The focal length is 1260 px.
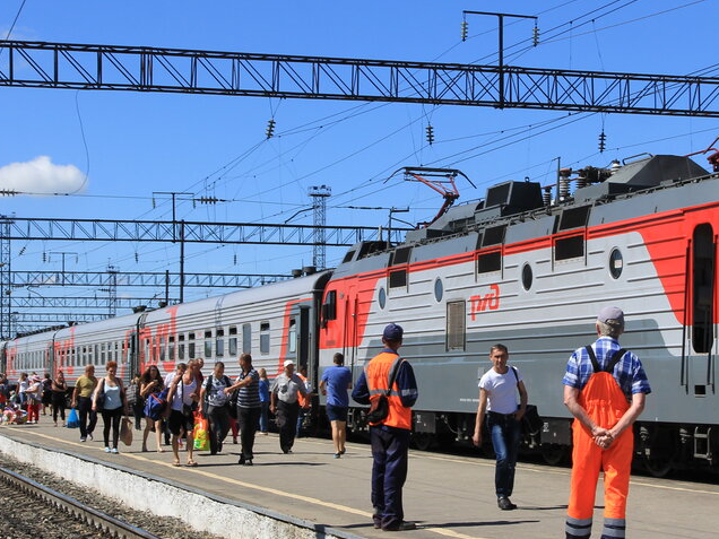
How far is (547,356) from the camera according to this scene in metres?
17.2

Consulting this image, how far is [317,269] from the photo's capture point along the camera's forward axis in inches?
1198

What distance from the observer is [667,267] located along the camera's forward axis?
14.5 m

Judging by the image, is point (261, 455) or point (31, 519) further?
point (261, 455)

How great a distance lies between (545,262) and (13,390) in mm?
30192

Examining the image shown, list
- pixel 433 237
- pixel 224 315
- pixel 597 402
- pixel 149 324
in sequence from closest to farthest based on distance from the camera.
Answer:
pixel 597 402
pixel 433 237
pixel 224 315
pixel 149 324

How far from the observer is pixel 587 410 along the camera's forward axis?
798 cm

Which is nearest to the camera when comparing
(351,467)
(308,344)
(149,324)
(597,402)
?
(597,402)

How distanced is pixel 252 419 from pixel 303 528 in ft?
30.6

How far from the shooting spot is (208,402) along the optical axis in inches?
879

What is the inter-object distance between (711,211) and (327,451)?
35.8ft

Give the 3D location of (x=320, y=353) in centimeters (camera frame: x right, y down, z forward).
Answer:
(-84, 182, 2734)

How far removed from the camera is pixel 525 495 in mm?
13835

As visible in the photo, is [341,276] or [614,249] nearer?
[614,249]

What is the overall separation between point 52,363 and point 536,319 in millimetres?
37183

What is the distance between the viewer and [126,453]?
24028 millimetres

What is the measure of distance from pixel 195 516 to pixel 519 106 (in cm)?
1395

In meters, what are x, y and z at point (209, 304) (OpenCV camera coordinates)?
(-4.13, 0.98, 35.13)

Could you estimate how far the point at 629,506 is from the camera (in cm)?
1217

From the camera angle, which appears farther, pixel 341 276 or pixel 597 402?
pixel 341 276

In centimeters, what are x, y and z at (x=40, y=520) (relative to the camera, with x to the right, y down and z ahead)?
(-394, 311, 1578)

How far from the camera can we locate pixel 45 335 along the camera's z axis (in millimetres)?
54813

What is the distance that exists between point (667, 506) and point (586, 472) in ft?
15.3
